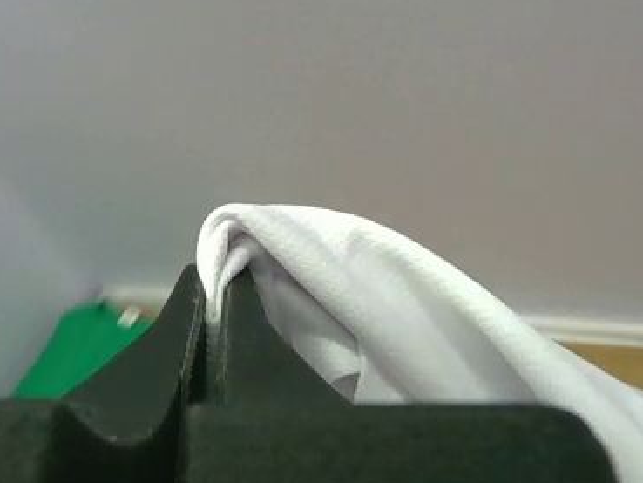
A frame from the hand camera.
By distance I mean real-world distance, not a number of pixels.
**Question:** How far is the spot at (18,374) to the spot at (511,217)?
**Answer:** 77.8 centimeters

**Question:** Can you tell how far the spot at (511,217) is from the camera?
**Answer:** 65.2 centimeters

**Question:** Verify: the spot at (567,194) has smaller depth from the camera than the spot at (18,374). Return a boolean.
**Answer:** True

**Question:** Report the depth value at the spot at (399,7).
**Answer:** 52.6 centimeters

